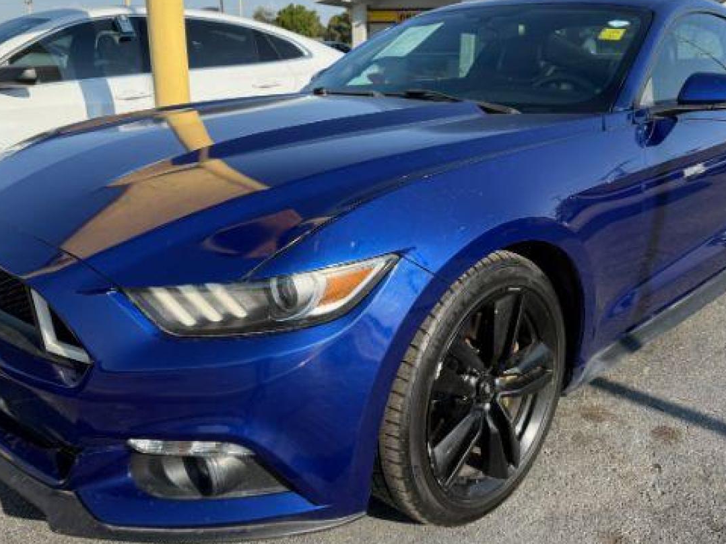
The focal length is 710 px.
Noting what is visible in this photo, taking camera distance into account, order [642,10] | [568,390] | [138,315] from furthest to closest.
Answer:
[642,10]
[568,390]
[138,315]

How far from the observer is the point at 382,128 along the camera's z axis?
2.27 m

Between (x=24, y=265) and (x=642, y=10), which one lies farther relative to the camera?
(x=642, y=10)

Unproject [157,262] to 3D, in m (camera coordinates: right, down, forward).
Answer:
(-0.46, -0.02, 1.59)

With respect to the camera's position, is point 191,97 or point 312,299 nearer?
point 312,299

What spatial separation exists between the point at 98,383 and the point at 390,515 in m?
0.97

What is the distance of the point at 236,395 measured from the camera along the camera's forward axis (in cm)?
154

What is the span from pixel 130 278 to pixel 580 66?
6.29ft

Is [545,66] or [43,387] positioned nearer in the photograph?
[43,387]

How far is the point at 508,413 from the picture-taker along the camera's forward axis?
2.14 meters

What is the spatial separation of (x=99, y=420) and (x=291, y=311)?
0.49 metres

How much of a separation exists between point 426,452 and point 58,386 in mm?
896

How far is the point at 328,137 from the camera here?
86.8 inches

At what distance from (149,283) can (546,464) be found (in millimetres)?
1471

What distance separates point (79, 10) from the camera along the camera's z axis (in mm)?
5328

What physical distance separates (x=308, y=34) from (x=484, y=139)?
160 feet

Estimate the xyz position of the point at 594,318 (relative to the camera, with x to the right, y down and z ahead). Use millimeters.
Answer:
(751, 149, 2301)

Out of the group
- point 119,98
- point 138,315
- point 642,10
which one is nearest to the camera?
point 138,315

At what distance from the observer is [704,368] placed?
3.01 metres

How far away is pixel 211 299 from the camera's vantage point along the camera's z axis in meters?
1.56

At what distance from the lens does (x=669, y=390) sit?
2829 millimetres

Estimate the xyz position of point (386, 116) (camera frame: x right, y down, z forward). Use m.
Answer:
(0.08, -0.53, 2.42)

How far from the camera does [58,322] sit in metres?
1.64
